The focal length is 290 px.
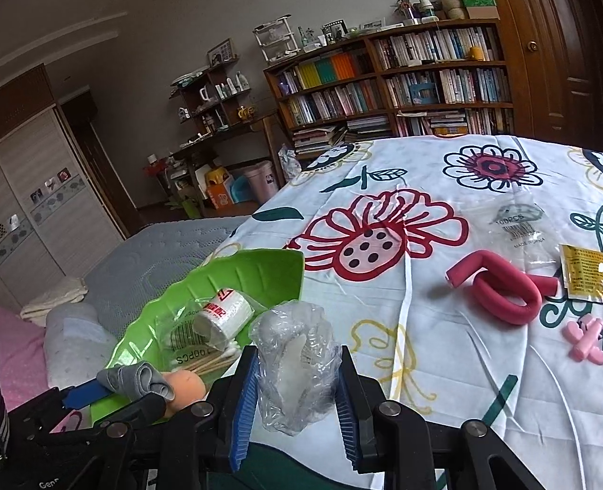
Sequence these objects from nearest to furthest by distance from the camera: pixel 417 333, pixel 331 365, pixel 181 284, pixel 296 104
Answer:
pixel 331 365 < pixel 417 333 < pixel 181 284 < pixel 296 104

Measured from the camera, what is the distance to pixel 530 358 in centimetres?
13.7

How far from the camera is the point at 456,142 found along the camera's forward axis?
0.426 metres

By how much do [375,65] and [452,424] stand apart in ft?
6.092

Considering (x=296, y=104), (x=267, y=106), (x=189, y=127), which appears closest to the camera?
(x=296, y=104)

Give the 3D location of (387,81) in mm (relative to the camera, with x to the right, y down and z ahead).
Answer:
(528, -1034, 1560)

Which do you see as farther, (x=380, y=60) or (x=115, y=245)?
(x=115, y=245)

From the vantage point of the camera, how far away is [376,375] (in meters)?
0.177

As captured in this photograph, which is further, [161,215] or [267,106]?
[161,215]

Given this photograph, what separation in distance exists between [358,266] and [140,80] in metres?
3.777

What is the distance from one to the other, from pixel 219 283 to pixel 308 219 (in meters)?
0.147

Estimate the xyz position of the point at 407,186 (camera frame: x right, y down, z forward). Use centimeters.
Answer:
(13.8, -7.8, 35.9)

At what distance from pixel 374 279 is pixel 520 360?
0.143 meters

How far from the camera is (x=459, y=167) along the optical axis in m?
0.359

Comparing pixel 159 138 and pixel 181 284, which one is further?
pixel 159 138

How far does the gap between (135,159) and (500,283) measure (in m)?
4.543

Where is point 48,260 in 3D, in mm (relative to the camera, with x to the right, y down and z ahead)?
(-2648, 65, 2197)

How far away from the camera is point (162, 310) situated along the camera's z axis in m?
0.270

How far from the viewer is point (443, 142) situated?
0.441 meters

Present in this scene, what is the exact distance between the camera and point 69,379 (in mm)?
525

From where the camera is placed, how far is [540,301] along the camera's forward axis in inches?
5.85

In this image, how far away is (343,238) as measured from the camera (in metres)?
0.317

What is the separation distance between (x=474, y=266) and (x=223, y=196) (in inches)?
110.92
